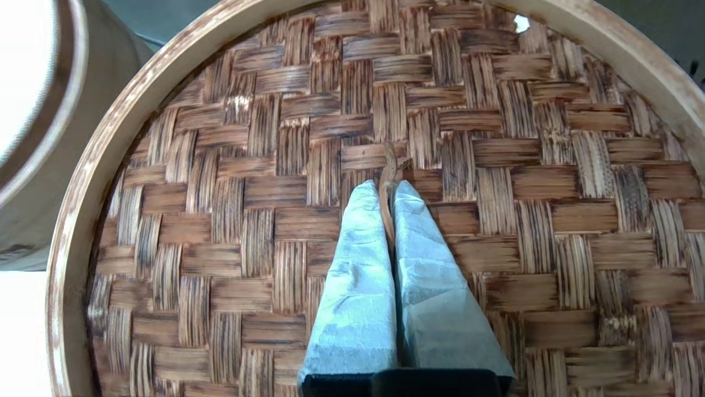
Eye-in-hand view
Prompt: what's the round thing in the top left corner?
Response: it's a pale, rounded object with a bright white top and a brownish rim, only partly in view.

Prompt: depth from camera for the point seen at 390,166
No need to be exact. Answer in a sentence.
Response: The camera sees the point seen at 390,166 at a depth of 15 centimeters.

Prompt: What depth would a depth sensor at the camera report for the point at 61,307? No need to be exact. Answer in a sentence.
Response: The camera is separated from the point at 61,307 by 15 centimeters.

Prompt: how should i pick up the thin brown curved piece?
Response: squeeze it gently from both sides, since it's thin and might snap or slip.

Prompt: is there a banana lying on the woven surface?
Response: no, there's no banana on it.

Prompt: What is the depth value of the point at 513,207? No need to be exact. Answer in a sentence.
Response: Looking through the camera, the point at 513,207 is about 14 centimeters away.

